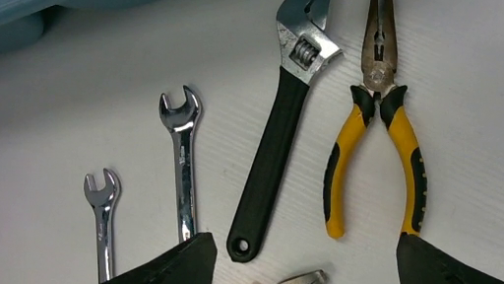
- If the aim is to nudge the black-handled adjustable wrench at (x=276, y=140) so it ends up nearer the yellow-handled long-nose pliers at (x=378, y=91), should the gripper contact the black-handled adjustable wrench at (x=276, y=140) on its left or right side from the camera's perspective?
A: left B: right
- A
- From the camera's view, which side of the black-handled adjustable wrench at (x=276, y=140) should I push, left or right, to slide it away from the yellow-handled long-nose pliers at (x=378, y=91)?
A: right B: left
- A
